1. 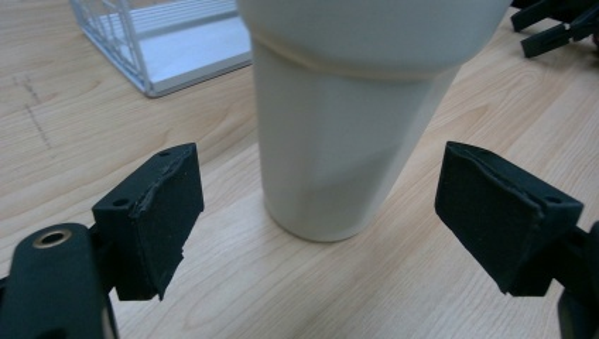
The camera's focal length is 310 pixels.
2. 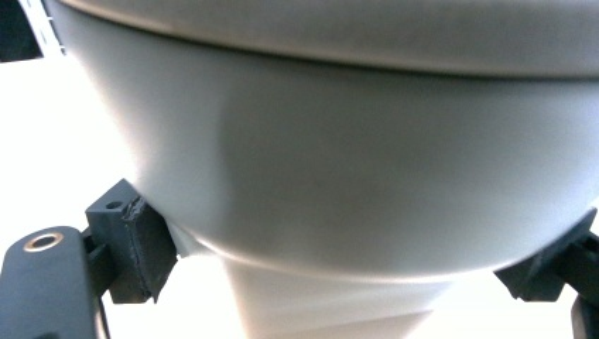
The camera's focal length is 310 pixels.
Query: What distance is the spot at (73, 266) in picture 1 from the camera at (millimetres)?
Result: Its depth is about 57 millimetres.
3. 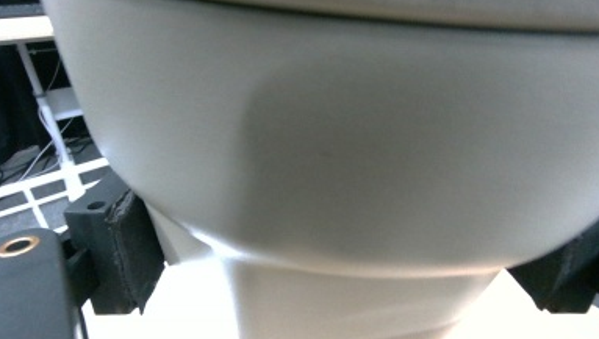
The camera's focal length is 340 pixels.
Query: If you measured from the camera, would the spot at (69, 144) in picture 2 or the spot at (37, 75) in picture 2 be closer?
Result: The spot at (69, 144) in picture 2 sits closer.
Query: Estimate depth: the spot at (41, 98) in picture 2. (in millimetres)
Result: About 325 millimetres.
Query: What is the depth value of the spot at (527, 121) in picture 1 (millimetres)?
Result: I'd say 271 millimetres.
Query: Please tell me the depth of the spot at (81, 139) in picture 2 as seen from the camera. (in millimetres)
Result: Approximately 281 millimetres.
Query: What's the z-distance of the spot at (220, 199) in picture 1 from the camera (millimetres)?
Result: It's roughly 189 millimetres from the lens.
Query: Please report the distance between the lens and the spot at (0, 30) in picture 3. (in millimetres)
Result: About 1129 millimetres from the camera.
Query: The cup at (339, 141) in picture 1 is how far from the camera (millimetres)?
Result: Somewhere near 112 millimetres.
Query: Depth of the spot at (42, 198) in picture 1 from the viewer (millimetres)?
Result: 180 millimetres from the camera.
